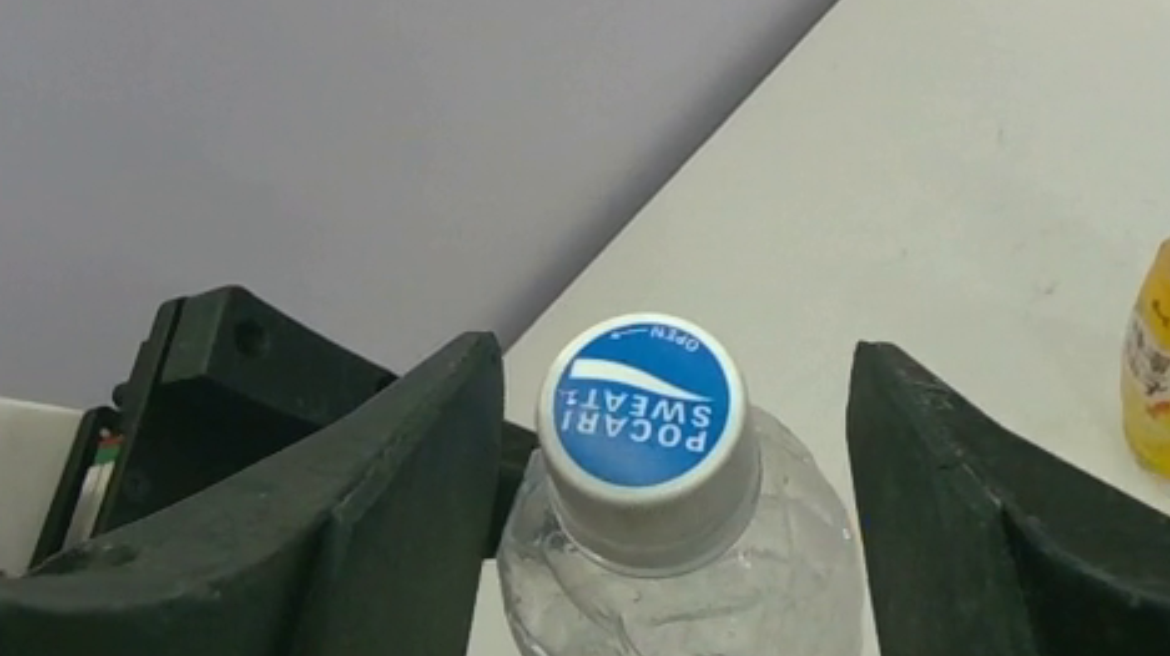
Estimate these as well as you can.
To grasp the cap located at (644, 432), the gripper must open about 3 cm.
